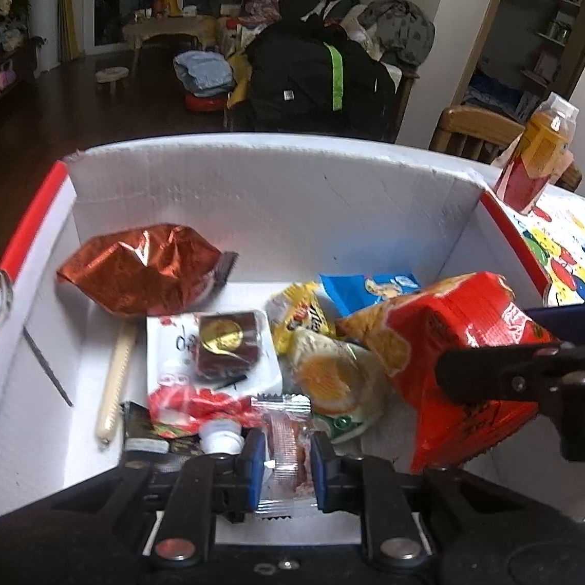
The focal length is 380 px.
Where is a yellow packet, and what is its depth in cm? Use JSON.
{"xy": [296, 307], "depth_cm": 22.3}
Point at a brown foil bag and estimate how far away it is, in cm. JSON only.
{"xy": [156, 269], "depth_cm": 19.5}
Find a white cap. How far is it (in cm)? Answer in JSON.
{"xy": [219, 434], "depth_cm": 17.2}
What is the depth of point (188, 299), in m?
0.209
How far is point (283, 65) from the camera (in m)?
1.354
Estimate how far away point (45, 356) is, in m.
0.165
